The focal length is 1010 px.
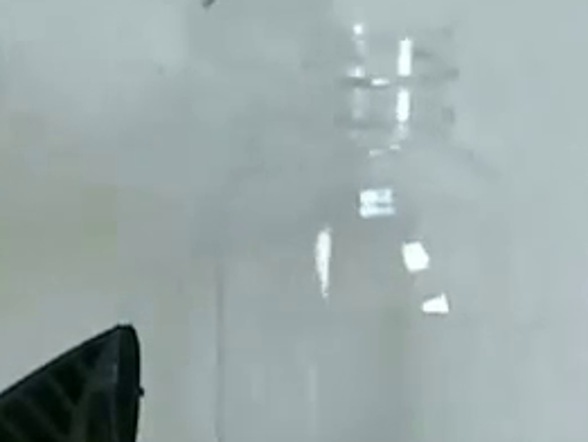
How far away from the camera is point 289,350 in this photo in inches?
6.43

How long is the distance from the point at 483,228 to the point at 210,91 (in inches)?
1.90

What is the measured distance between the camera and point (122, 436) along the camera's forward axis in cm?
12.8

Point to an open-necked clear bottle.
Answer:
(359, 370)

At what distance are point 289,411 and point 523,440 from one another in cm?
4.0

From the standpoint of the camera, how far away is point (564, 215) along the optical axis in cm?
16.6

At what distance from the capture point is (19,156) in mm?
152

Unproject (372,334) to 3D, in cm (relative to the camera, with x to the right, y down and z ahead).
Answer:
(1.3, 1.8, 16.5)

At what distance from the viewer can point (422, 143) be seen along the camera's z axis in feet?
0.525

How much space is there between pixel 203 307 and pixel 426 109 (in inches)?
1.82

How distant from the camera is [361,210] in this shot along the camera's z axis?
16.1cm

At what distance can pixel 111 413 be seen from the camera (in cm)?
12.2

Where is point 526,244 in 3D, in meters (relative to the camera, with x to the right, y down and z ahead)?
(0.037, 0.004, 0.166)

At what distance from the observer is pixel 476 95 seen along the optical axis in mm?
160

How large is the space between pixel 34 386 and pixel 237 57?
6.1cm
